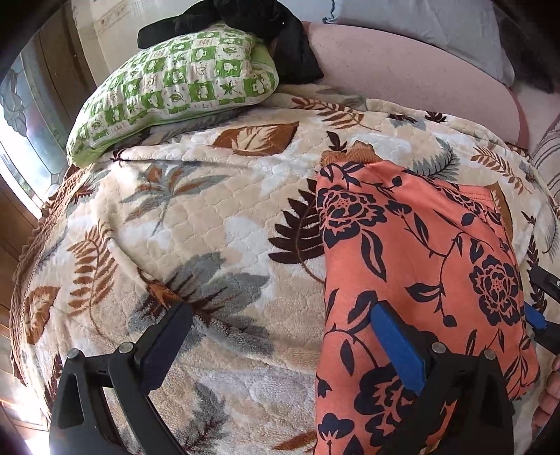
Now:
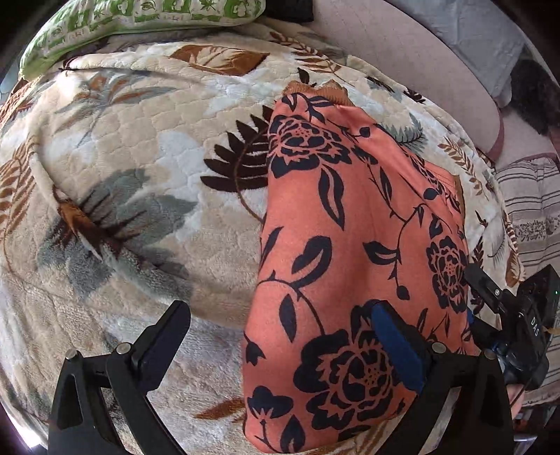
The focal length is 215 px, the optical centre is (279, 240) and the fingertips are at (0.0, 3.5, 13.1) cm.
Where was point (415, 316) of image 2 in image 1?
[464, 339]
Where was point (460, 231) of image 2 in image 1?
[503, 244]
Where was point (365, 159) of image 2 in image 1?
[399, 211]
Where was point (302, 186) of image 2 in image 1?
[348, 252]
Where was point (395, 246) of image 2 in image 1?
[437, 281]
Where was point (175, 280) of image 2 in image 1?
[258, 340]
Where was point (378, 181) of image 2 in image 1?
[413, 228]
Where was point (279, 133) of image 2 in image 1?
[325, 207]
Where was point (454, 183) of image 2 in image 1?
[491, 195]
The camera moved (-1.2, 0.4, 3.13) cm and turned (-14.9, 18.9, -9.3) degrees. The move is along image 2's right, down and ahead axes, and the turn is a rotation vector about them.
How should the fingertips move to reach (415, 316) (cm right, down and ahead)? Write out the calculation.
In image 1: (464, 339)
Lens distortion: too large to triangulate
Depth ≈ 11.3 cm
Right of the camera ≈ 8.9 cm
Down from the camera ≈ 5.0 cm
Offset = (right, down, depth) - fingertips = (8.9, 5.0, 11.3) - (0.0, 3.5, 13.1) = (8.9, 1.5, -1.8) cm
Would the fingertips close on that exact spot? no
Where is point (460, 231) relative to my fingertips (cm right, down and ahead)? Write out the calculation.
In image 1: (503, 244)
Lens distortion: too large to triangulate
Depth ≈ 16.7 cm
Right of the camera ≈ 19.1 cm
Down from the camera ≈ -1.0 cm
Offset = (right, down, depth) - fingertips = (19.1, -1.0, 16.7) - (0.0, 3.5, 13.1) = (19.1, -4.5, 3.6) cm
Would the fingertips close on that exact spot? no
